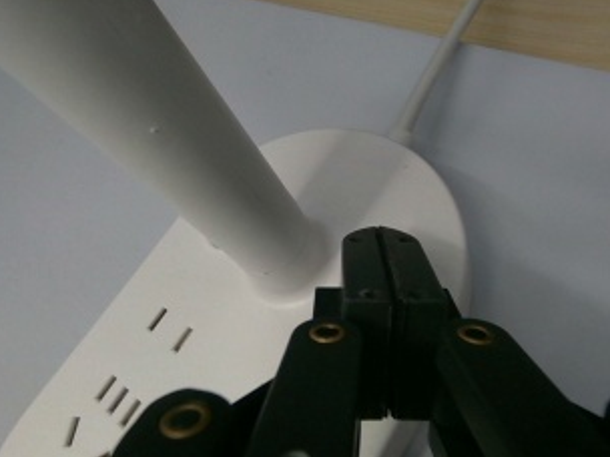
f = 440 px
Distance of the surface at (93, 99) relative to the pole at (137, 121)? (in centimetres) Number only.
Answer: 0.7
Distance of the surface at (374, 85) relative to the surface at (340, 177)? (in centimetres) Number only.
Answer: 7.5
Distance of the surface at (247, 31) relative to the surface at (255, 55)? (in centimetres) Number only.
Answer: 2.4
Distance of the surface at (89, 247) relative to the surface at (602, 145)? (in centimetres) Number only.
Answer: 21.6
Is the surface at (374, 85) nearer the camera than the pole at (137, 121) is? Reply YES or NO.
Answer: NO
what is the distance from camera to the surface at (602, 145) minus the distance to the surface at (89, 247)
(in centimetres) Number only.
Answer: -6.7
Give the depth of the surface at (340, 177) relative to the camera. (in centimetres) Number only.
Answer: 13.8
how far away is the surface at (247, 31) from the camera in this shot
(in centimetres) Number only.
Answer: 24.7
